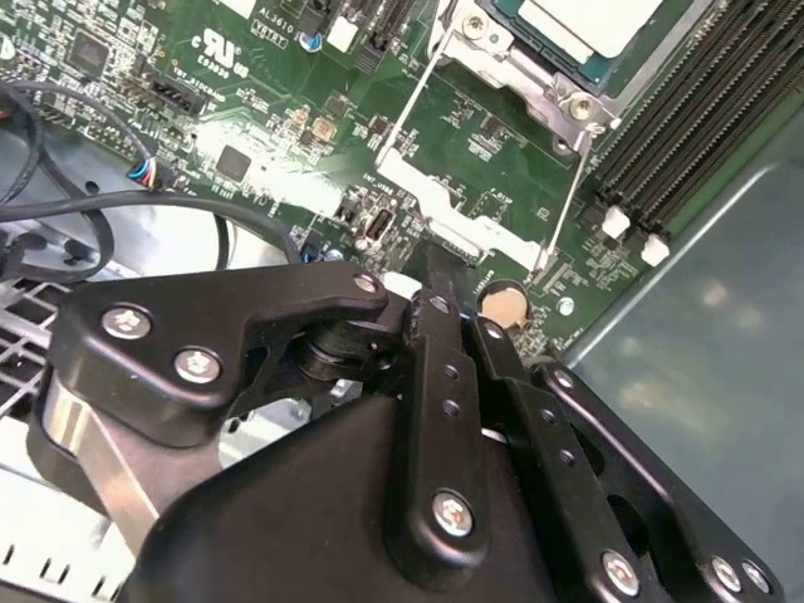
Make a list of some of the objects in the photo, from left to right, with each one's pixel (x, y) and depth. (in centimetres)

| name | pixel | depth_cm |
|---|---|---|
| black cable | [21, 86] | 17.7 |
| black cable | [35, 131] | 17.9 |
| black cable | [224, 249] | 21.1 |
| black cable | [263, 226] | 19.0 |
| green circuit board | [289, 130] | 18.5 |
| metal processor socket lever | [462, 471] | 7.0 |
| computer processor | [577, 67] | 16.8 |

